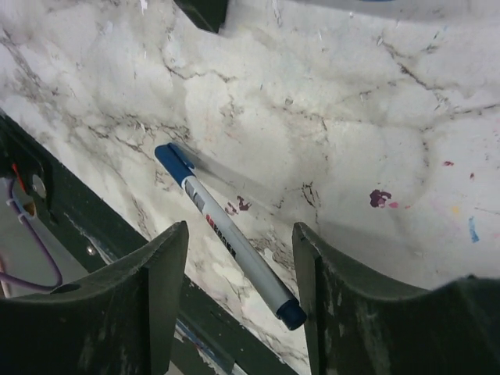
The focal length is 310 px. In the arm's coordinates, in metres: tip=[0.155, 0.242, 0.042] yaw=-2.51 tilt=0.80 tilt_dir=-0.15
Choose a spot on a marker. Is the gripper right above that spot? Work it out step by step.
Marker: pixel (205, 205)
Going straight down, the gripper lands at: (240, 229)
Offset right in the picture ≈ -0.025 m
Offset up in the picture ≈ 0.007 m
Picture right, in the arm's axes = (cos(yaw), sin(yaw)) = (cos(-2.51), sin(-2.51)) = (-0.807, -0.590)
Picture up, in the arm's axes = (-sin(yaw), cos(yaw)) = (0.590, -0.807)
Move = offset right × picture right + offset up × picture up = -0.025 × (-0.807, -0.590) + 0.007 × (0.590, -0.807) = (0.024, 0.009) m
New position = tip + move = (0.155, 0.242) + (0.024, 0.009) = (0.179, 0.251) m
Length of the move = √(0.024² + 0.009²) = 0.026 m
Lined up (within 0.02 m)? 0.026 ≥ 0.02, so no
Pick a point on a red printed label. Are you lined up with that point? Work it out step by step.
Red printed label: pixel (221, 230)
Going straight down, the gripper lands at: (240, 229)
Offset right in the picture ≈ -0.008 m
Offset up in the picture ≈ -0.001 m
Picture right, in the arm's axes = (cos(yaw), sin(yaw)) = (cos(-2.51), sin(-2.51)) = (-0.807, -0.590)
Picture up, in the arm's axes = (-sin(yaw), cos(yaw)) = (0.590, -0.807)
Move = offset right × picture right + offset up × picture up = -0.008 × (-0.807, -0.590) + (-0.001) × (0.590, -0.807) = (0.006, 0.006) m
New position = tip + move = (0.155, 0.242) + (0.006, 0.006) = (0.161, 0.248) m
Length of the move = √(0.006² + 0.006²) = 0.008 m
Lined up (within 0.02 m)? 0.008 < 0.02, so yes
